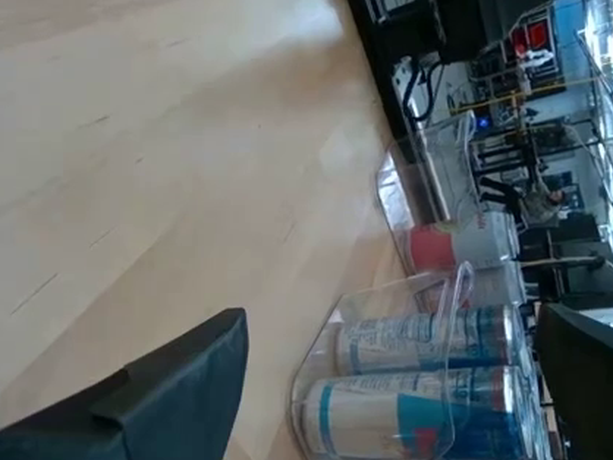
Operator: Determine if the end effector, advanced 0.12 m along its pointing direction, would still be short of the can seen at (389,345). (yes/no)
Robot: Yes
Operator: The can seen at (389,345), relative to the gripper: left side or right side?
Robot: Aligning the TCP with the can seen at (389,345) requires a shift to the right.
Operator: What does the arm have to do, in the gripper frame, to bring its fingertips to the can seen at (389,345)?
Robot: The hand-frame displacement from the fingertips to the can seen at (389,345) is 0.023 m right, 0.127 m down and 0.197 m forward.
